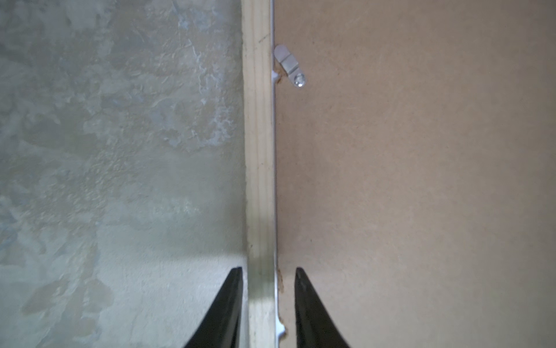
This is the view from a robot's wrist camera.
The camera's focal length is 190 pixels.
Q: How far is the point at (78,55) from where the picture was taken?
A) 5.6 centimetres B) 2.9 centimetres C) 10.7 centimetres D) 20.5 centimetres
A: C
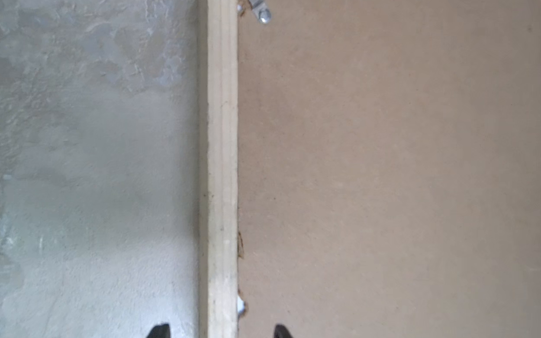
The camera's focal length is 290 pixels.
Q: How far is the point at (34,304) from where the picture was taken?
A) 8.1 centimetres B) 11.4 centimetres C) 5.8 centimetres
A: B
